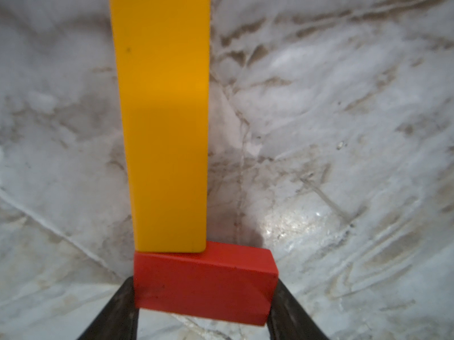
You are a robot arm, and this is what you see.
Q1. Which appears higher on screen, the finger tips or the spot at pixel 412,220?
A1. In the frame, the spot at pixel 412,220 appears higher than the finger tips.

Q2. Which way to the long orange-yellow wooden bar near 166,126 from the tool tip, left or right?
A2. The answer is left.

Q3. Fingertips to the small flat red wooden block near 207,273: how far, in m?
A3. Distance is 0.019 m.

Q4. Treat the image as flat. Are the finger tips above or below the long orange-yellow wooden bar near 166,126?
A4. In the image, the finger tips are below the long orange-yellow wooden bar near 166,126.

